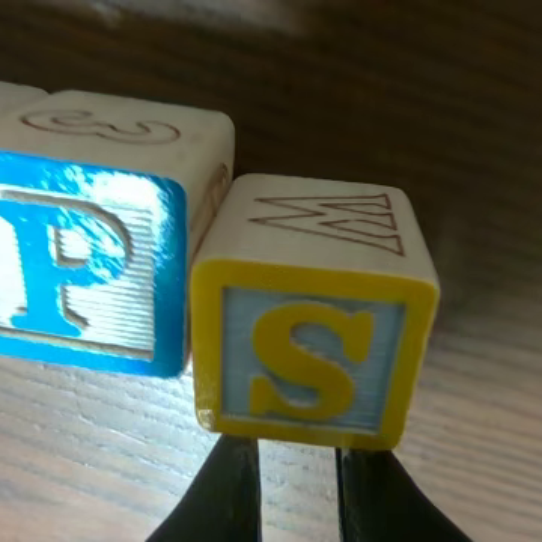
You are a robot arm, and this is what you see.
**Where does the cube near (316, 286) sit laterally compared with the fingertips?**
Right: 0.4 centimetres.

**In the gripper's camera frame: up or down to point at the cube near (316, 286)?**
Up.

